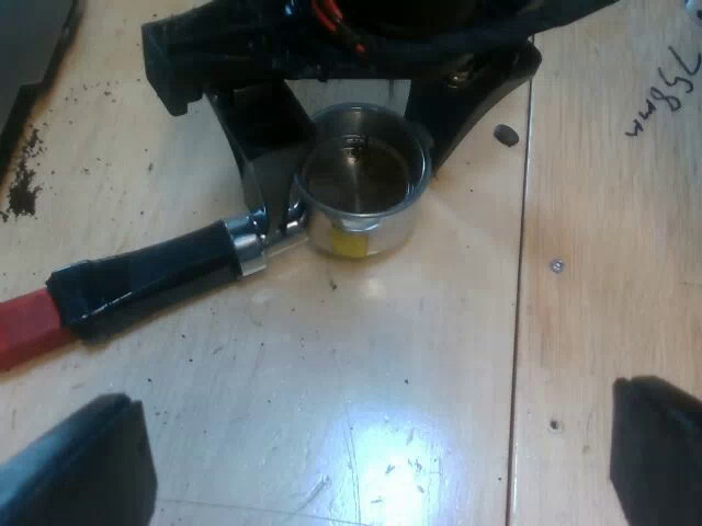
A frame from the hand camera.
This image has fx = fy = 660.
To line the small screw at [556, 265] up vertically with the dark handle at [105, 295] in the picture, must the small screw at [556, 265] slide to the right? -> no
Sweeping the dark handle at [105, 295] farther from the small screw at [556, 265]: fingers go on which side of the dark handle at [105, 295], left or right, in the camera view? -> right
